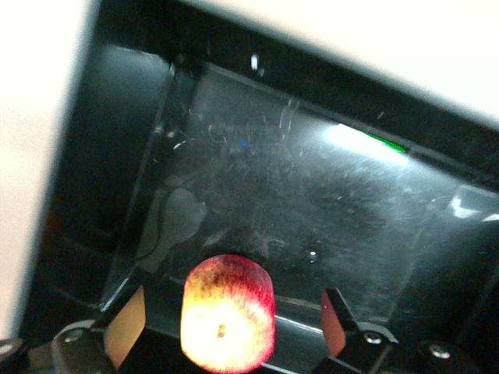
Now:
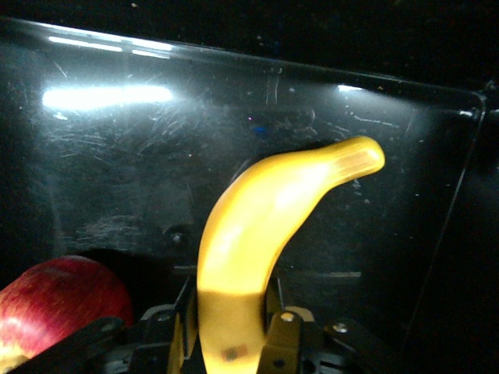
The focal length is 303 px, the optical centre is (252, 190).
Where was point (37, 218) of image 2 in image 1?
[207, 225]
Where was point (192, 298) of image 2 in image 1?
on the gripper
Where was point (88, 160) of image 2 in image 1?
[265, 194]
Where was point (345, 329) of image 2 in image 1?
on the gripper
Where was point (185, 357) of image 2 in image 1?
on the gripper
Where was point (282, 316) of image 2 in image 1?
on the gripper
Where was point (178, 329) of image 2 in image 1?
on the gripper
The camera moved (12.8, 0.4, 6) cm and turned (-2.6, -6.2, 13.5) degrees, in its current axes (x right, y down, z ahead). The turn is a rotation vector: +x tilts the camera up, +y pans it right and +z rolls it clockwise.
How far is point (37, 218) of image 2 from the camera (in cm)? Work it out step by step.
Same point in image 1: (207, 225)
Lens distortion: small
Without the rotation = (207, 225) rotated by (2.6, 6.2, -13.5) degrees = (248, 217)
Shift in x = 248 - 37 = 211 px
Pixels from centre = 248 - 252 = -4 px
Depth = (focal length * move right - pixels from centre * move ahead) / shift = (303 * 12.8 - (-4) * 6) / 211 = (3878.4 - (-24)) / 211 = 3902.4 / 211 = 18.5 cm
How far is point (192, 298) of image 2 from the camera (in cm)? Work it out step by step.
Same point in image 1: it moves with the camera, so can't triangulate
Depth by eye: about 13.8 cm
